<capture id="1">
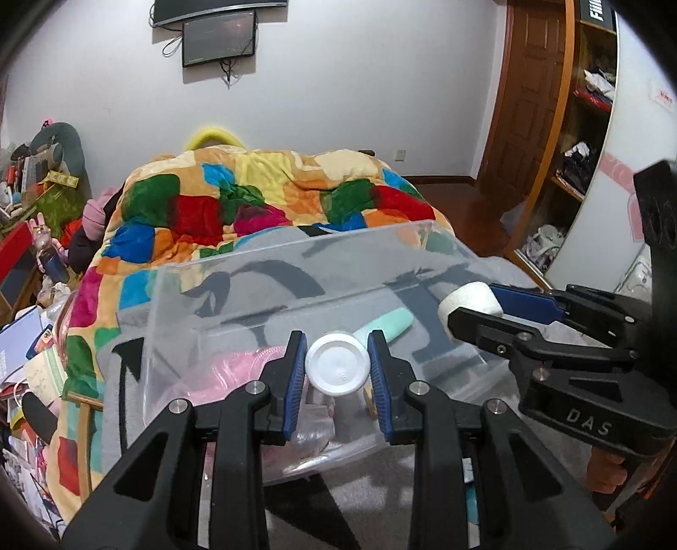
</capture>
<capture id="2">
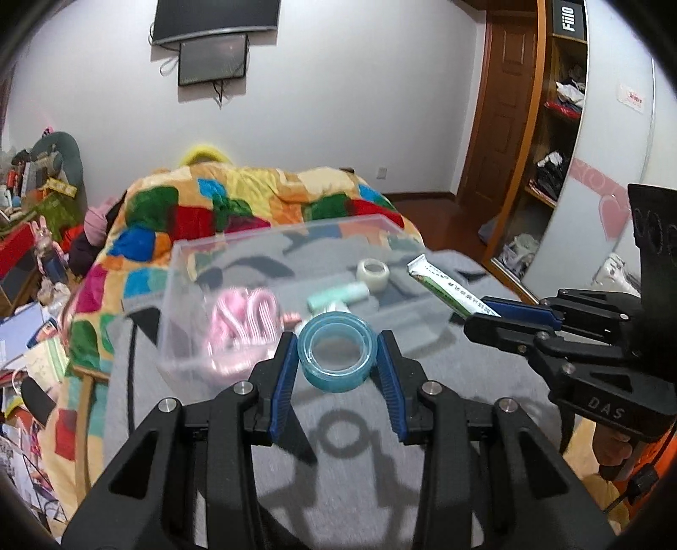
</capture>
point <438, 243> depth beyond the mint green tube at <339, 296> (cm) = 140.1
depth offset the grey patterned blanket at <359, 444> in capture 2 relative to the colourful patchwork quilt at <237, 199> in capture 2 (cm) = -57.5
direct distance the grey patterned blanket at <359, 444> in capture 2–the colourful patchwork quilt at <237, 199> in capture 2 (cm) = 75.5
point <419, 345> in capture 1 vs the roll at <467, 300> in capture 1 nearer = roll at <467, 300> in capture 1
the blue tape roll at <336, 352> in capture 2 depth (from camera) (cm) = 12.1
